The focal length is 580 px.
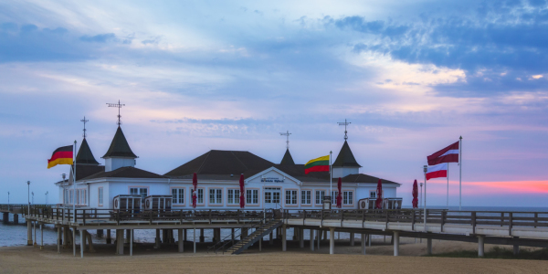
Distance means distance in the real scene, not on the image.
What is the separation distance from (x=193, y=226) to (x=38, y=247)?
48.8 ft

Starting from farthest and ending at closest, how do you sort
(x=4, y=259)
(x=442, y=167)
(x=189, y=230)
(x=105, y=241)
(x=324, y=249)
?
(x=189, y=230) → (x=105, y=241) → (x=324, y=249) → (x=4, y=259) → (x=442, y=167)

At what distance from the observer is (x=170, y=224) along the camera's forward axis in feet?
114

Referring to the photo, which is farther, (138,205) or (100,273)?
(138,205)

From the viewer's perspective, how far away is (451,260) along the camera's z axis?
75.3 feet

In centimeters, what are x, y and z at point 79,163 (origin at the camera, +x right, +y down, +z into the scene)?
(-1735, 240, 5197)

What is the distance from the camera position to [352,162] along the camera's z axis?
49031 mm

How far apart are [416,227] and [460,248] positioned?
37.6ft

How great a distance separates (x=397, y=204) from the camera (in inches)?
1763

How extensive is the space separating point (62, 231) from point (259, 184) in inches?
610

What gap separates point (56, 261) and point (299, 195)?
19.3m

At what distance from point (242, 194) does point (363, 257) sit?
46.8ft

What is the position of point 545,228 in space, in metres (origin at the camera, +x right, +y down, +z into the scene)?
(9.91, 3.35, 21.30)

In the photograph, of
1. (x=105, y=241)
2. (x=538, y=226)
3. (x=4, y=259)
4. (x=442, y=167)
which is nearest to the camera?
(x=538, y=226)

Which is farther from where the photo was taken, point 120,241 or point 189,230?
point 189,230

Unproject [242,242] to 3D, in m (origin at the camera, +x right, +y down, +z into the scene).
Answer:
(-1.81, 6.06, 33.56)

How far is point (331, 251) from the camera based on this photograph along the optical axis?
3250cm

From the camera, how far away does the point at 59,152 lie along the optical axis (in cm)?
3356

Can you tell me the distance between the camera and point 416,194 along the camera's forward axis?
3794 centimetres

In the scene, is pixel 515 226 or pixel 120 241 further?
pixel 120 241

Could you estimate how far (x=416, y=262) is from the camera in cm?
2278

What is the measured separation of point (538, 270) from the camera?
63.9 feet

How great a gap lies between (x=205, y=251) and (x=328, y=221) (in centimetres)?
871
